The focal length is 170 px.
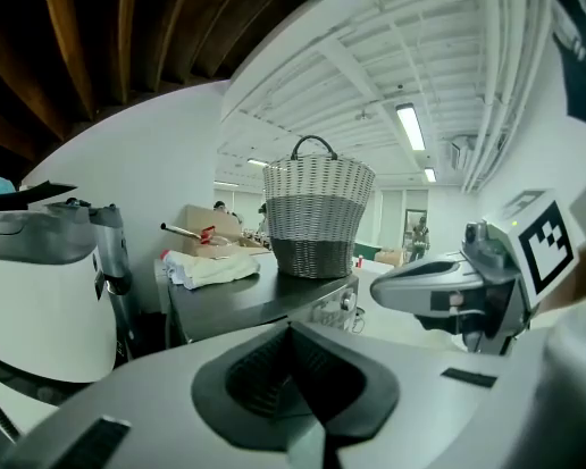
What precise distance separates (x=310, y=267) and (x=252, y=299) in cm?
24.1

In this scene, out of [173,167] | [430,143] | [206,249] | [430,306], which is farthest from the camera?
[430,143]

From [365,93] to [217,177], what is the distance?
164.96 inches

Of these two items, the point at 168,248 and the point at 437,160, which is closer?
the point at 168,248

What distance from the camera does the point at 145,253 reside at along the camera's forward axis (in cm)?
123.3

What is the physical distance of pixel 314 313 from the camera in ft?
1.369

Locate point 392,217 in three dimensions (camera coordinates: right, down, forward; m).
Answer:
(2.989, -0.516, 4.763)

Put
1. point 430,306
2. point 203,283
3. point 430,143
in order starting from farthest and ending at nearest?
point 430,143 → point 203,283 → point 430,306

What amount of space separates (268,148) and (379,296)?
3.972 metres

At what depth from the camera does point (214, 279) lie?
1.584 ft

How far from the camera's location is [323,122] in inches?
94.02

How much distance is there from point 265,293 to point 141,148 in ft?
5.203

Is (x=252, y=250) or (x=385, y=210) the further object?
(x=385, y=210)

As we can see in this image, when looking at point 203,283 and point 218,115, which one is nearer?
point 203,283

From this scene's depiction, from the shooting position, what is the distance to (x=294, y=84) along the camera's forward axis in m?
1.666

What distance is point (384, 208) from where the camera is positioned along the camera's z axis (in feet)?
16.207

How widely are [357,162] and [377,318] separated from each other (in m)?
2.375

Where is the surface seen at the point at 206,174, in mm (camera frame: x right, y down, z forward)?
(-887, -623, 1584)

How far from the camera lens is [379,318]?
2152 mm

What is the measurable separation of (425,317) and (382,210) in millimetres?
5598

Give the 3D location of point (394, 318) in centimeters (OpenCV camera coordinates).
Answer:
(147.1, 120.2, 212.4)

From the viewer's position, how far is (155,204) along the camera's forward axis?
4.055 ft

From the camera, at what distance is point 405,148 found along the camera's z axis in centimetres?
248.5
